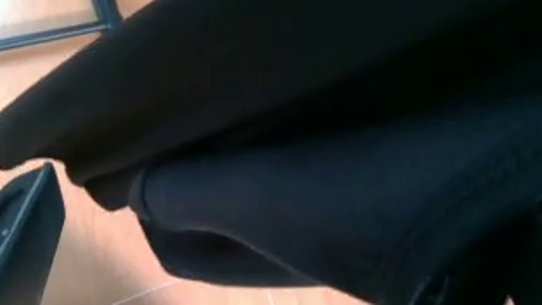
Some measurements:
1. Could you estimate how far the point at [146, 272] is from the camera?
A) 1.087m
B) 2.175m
A
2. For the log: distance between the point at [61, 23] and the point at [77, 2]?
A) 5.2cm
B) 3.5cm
A
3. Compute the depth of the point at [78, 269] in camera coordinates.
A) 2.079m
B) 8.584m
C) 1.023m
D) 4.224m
C
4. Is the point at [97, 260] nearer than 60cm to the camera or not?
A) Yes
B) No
B
